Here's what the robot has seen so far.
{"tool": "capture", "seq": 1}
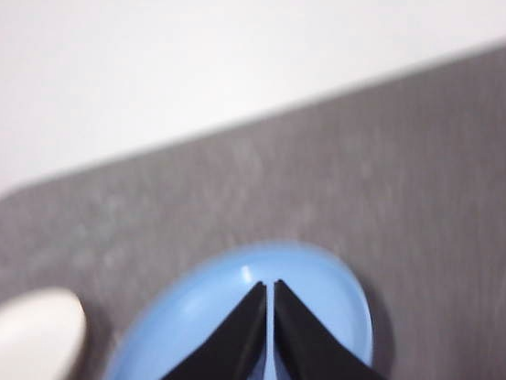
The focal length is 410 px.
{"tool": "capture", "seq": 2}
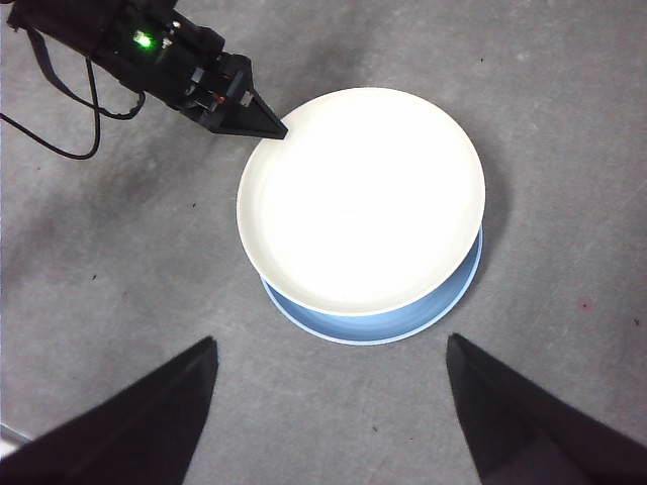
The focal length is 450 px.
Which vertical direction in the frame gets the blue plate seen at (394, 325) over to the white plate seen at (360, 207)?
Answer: Up.
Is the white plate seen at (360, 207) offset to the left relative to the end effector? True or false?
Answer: False.
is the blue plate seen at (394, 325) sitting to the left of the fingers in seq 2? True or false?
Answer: False.
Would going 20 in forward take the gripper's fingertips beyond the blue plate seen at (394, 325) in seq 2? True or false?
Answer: True.
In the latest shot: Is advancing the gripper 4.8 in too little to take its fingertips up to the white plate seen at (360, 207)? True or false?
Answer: True.
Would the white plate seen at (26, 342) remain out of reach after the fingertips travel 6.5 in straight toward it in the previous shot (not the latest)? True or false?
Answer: True.
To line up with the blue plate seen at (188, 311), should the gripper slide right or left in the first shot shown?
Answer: Left.
